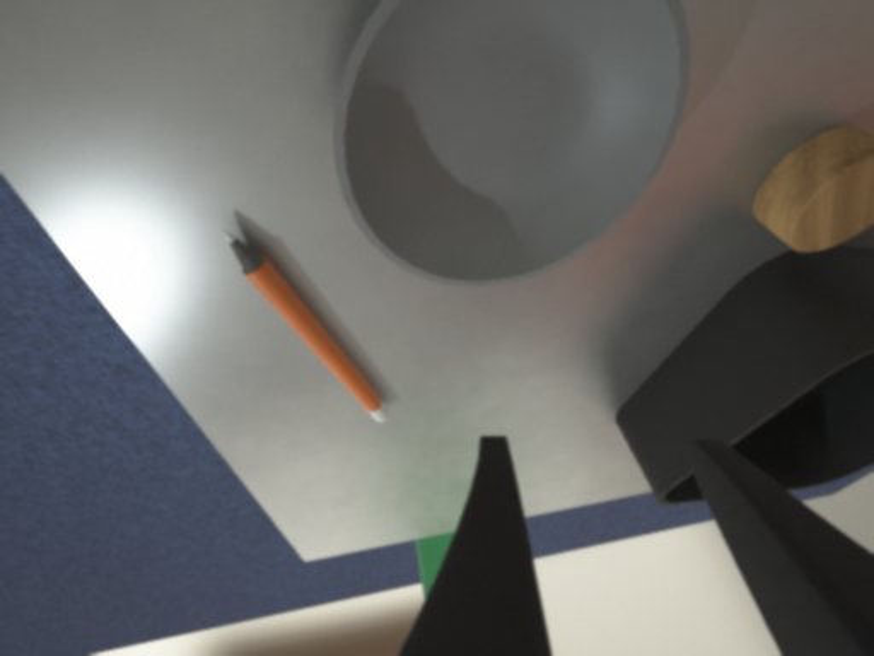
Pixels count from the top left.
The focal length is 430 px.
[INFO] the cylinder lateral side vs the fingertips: Right.
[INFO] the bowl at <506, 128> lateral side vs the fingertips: Left.
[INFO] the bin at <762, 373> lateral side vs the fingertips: Right.
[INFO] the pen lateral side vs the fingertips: Left.
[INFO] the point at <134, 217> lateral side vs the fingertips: Left.
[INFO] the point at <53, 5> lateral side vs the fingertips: Left.
